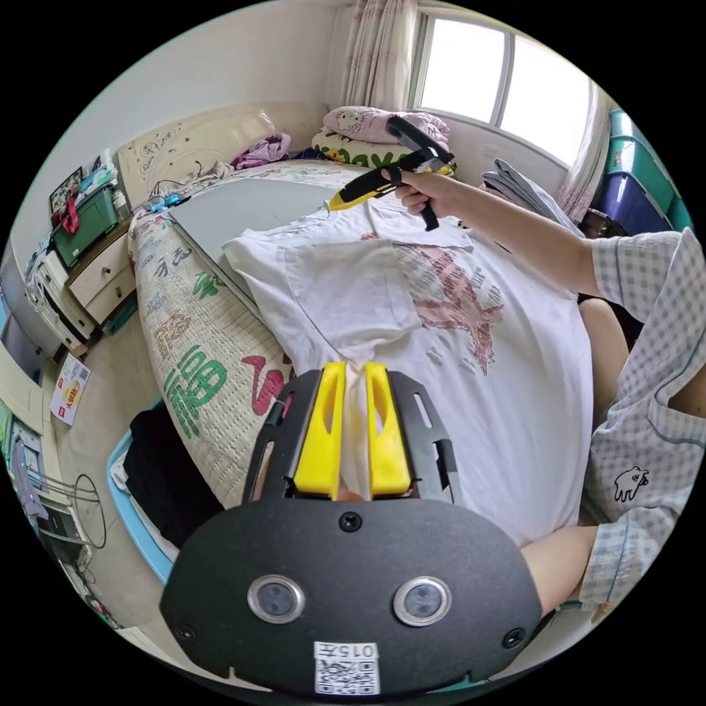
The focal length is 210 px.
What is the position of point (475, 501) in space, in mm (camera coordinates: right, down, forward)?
(106, 126, 139)

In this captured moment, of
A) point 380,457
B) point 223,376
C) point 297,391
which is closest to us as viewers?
point 380,457

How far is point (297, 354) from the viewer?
21.2 centimetres

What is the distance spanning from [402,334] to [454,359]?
0.067m

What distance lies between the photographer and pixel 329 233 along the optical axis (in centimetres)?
36.7

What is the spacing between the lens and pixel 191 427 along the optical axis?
185mm

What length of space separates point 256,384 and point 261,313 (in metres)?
0.095

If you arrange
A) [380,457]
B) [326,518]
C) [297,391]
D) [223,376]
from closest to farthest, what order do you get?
[326,518] → [380,457] → [297,391] → [223,376]

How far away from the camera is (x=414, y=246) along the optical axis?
0.351 metres

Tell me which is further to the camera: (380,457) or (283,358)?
(283,358)

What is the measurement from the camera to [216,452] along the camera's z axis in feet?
0.558

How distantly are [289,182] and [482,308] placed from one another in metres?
0.922

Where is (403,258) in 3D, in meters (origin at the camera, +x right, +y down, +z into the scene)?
(0.080, -0.172, 0.323)

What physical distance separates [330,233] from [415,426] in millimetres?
408

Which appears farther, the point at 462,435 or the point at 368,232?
the point at 368,232

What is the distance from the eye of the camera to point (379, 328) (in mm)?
236

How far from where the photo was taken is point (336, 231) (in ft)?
1.235

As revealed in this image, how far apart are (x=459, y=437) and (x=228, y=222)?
66.9cm

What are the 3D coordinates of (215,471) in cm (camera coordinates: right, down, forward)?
(-14.7, 11.7, 16.5)

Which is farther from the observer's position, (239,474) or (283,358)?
(283,358)

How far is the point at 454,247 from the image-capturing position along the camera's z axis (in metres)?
0.372

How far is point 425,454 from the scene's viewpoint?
0.226 ft

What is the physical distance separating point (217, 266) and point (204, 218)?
382mm
